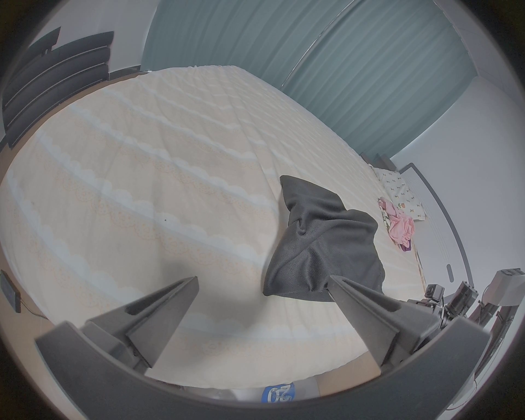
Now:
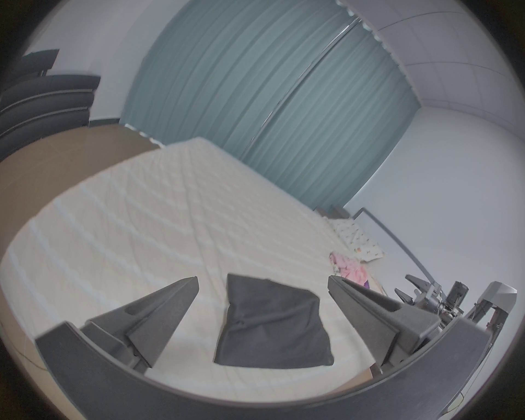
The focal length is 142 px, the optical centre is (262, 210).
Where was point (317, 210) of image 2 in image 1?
[362, 156]
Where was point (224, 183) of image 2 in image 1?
[269, 101]
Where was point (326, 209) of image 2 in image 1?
[371, 157]
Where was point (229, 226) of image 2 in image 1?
[280, 136]
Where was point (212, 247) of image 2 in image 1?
[265, 149]
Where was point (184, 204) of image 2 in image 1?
[228, 106]
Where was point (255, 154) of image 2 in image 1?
[296, 86]
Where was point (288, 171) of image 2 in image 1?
[333, 108]
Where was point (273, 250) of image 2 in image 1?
[328, 173]
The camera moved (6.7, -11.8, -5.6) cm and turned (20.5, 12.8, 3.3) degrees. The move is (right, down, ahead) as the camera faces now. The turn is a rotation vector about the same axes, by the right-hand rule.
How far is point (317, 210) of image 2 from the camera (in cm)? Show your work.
Same point in image 1: (362, 156)
Lens distortion: too large to triangulate
Estimated depth ≈ 198.5 cm
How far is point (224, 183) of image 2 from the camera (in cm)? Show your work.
Same point in image 1: (269, 101)
Lens distortion: too large to triangulate
Estimated depth ≈ 70.5 cm
